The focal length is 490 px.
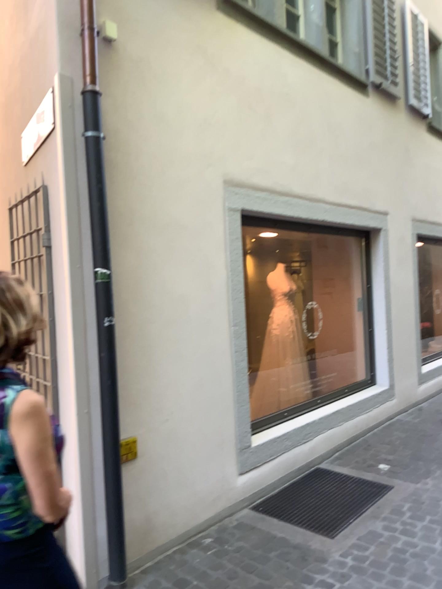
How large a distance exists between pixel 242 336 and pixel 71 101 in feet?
6.01

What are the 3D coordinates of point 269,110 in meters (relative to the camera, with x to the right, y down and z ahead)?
(0.36, -1.40, 3.72)

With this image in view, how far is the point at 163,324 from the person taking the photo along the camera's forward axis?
2.86m

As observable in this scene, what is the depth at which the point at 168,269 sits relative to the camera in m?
2.89

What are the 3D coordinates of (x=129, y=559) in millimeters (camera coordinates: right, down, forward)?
(-499, 1429, 2605)

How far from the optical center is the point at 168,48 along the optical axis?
2932 millimetres

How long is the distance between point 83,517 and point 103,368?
765 millimetres

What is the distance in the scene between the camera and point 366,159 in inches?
191

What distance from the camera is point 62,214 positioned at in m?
2.43

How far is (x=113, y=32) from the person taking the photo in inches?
104

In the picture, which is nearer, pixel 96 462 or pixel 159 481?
pixel 96 462

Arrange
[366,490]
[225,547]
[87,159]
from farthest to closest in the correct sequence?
[366,490], [225,547], [87,159]

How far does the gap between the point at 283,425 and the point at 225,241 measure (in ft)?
5.26

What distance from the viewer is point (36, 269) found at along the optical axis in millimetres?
3111

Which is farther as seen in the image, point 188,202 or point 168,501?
point 188,202

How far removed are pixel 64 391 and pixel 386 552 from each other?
1977mm

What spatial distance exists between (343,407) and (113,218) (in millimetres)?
2933

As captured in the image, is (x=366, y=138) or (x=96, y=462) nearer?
(x=96, y=462)

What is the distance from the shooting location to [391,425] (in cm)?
487

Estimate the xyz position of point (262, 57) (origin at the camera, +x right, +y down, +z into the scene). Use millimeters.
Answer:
(306, -1777, 3668)

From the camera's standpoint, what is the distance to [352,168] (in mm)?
4645

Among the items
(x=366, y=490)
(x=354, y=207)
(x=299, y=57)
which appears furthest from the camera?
(x=354, y=207)

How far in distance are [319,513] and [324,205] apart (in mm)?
2477
